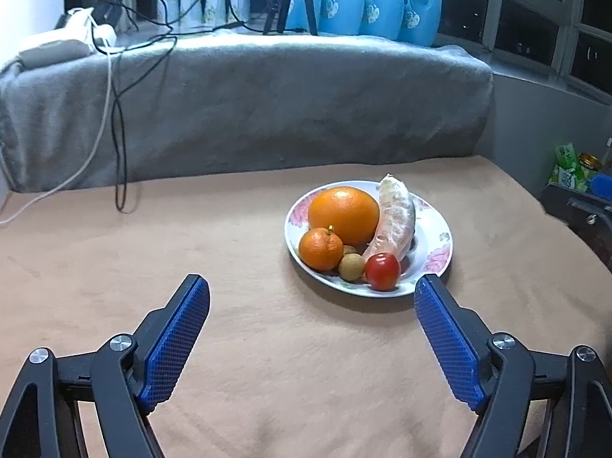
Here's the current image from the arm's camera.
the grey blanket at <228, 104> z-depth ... 39.4 centimeters.
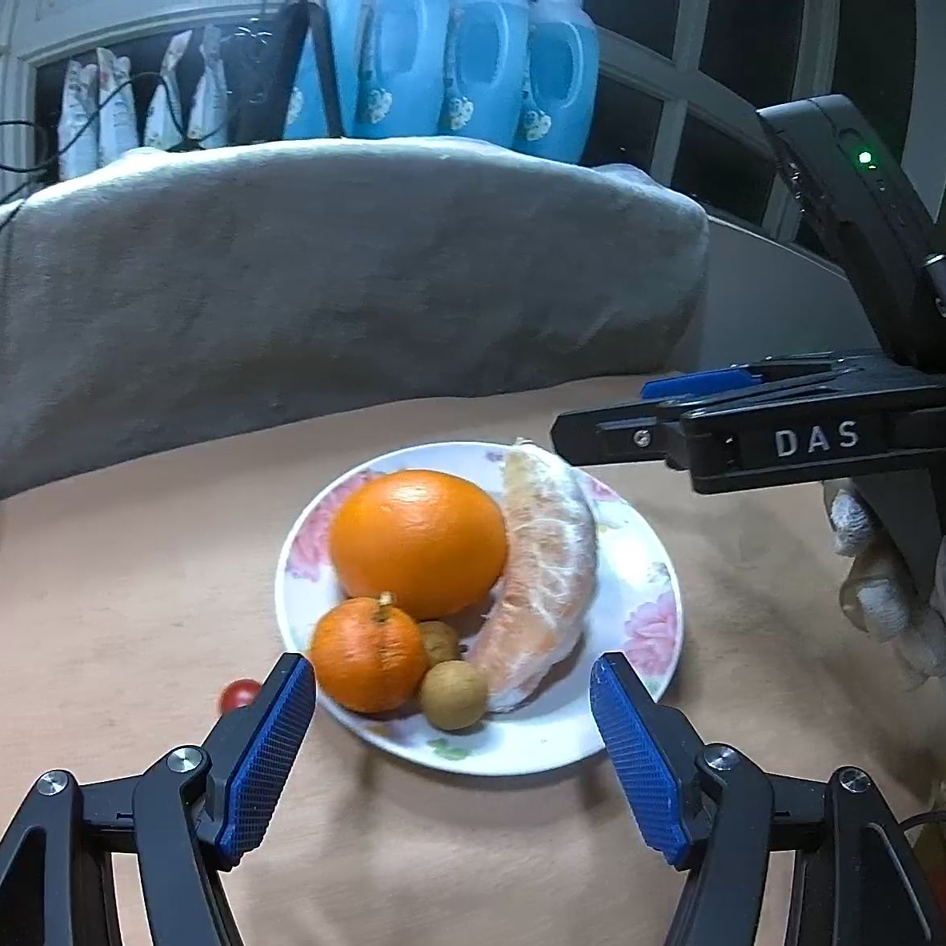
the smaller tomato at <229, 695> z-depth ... 16.7 centimeters.
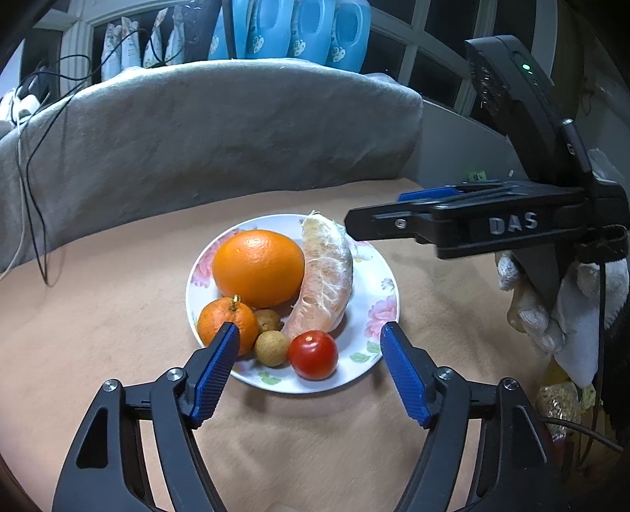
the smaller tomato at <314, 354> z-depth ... 13.8 centimeters.
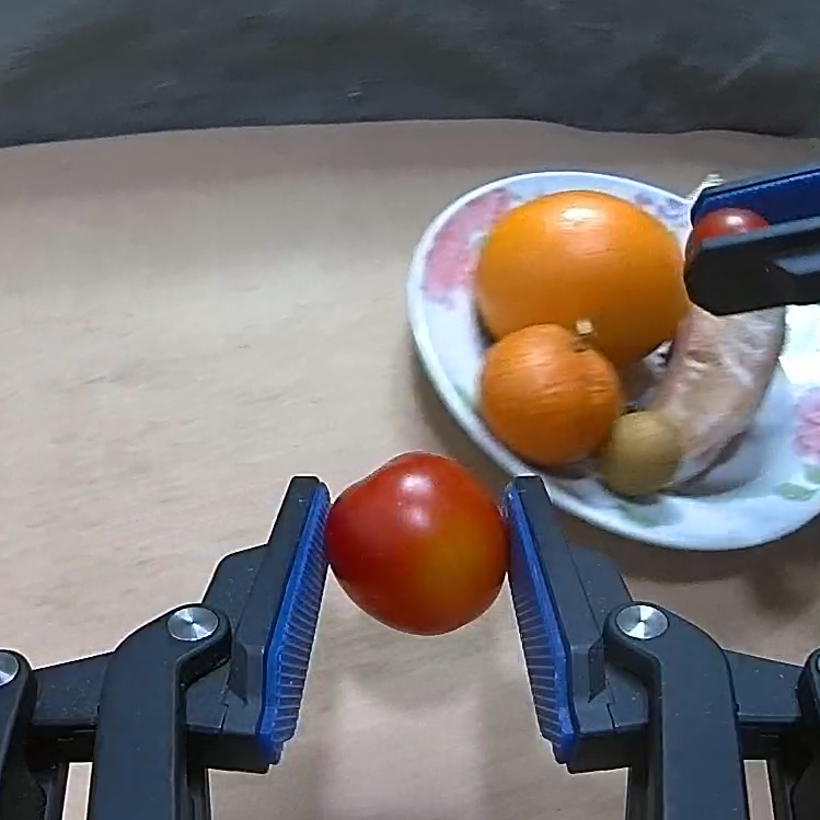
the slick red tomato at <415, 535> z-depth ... 10.5 centimeters.
